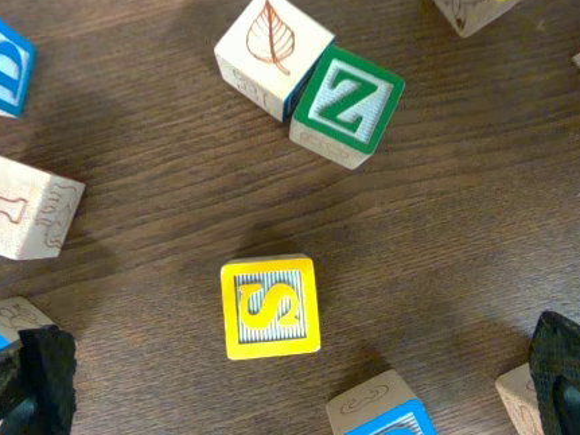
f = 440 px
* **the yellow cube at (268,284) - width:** 30 millimetres
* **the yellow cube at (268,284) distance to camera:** 144 millimetres
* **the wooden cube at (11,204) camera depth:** 147 millimetres
